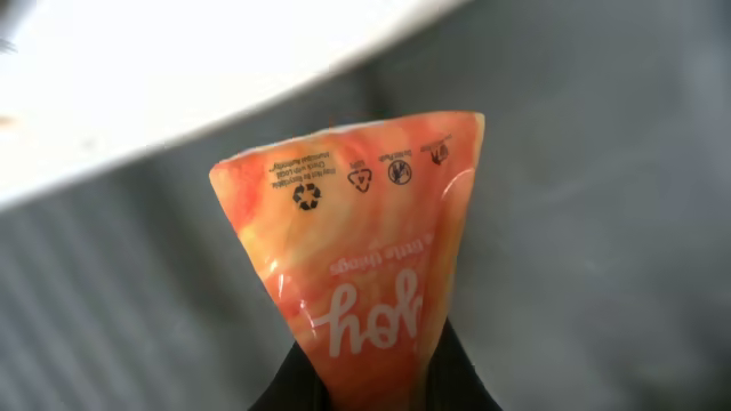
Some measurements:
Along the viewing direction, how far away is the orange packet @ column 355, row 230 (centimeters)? The camera is 6.6 centimeters from the orange packet @ column 355, row 230.
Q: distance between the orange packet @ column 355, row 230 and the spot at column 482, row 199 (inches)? ~2.7 inches
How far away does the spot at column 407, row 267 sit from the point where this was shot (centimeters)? Roughly 6.7 centimeters from the viewpoint.
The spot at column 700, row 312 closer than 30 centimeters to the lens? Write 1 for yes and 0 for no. 1
